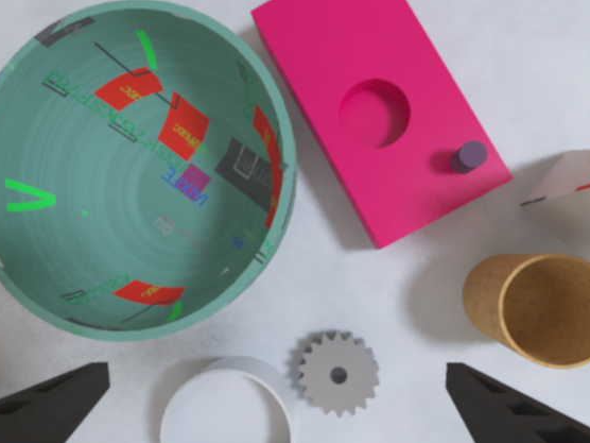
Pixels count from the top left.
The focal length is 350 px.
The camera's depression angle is 81 degrees.
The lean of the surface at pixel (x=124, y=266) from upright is 46 degrees.
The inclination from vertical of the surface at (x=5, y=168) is 5 degrees.
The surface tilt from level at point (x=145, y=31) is 85 degrees.
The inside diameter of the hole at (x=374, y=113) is 4.0 cm.
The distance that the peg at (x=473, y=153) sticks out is 1.6 cm.
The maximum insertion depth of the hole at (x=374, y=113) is 1.4 cm.
